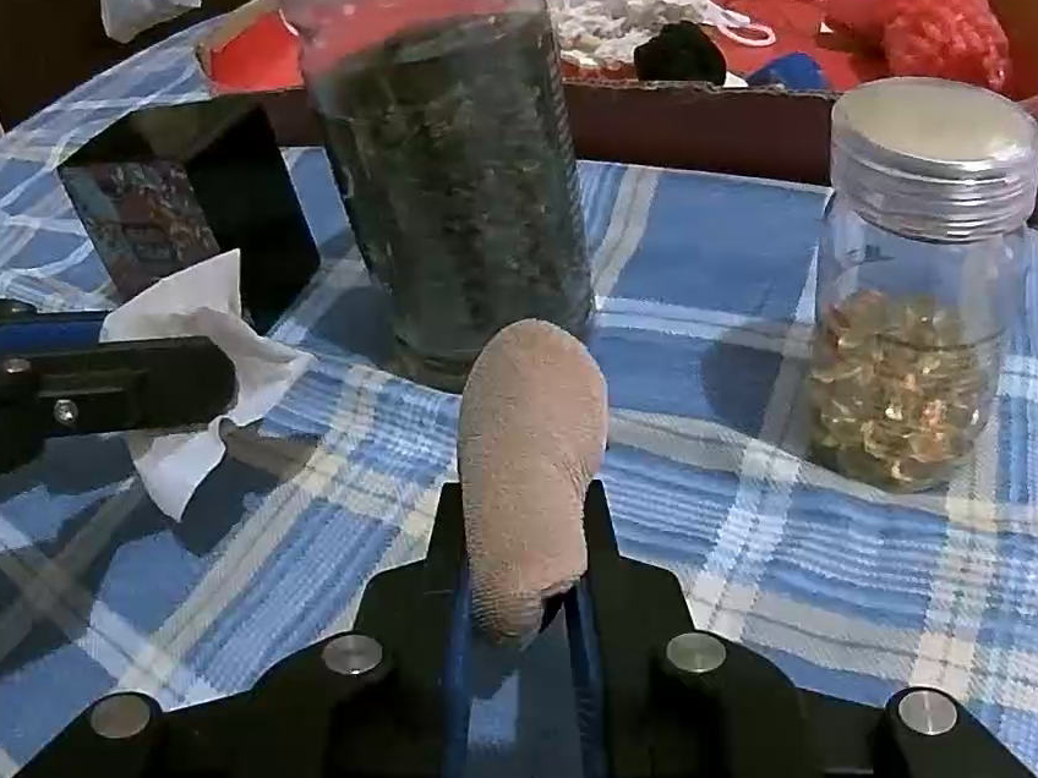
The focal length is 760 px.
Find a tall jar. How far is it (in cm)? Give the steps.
Pixel: (448, 143)
Edge pixels: (330, 161), (565, 88)
Apparent size = √((565 − 330)² + (161 − 88)²) = 246 px
Real size ≈ 5.4 cm
Depth = focal length × real size / apparent size = 760 × 5.4 / 246 = 16.7 cm
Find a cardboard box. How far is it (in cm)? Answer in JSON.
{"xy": [1034, 21], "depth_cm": 22.3}
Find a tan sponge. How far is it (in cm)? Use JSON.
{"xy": [534, 475], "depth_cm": 9.9}
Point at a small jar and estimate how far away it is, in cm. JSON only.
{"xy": [918, 279], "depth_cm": 11.8}
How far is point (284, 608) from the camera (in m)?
0.151
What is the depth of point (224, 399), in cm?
15.5
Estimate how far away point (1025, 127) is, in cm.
10.8
